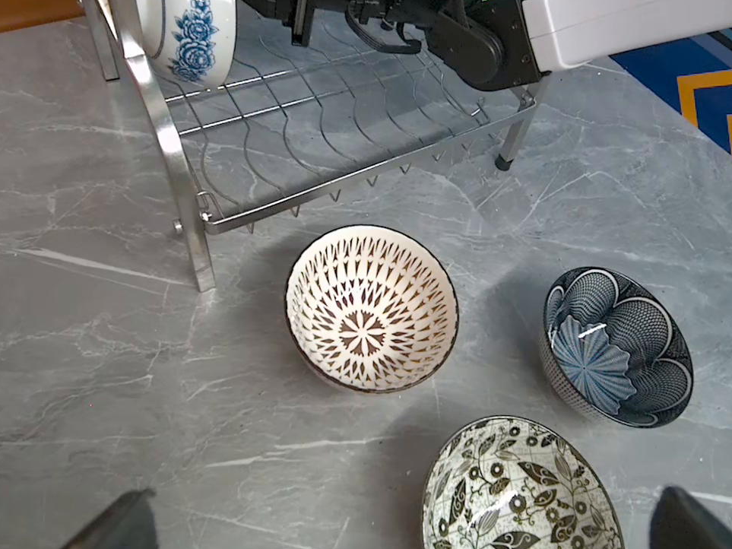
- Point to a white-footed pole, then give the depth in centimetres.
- This photo doesn't show any white-footed pole.
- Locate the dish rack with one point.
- (166,136)
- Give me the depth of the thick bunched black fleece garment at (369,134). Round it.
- This photo doesn't show any thick bunched black fleece garment.
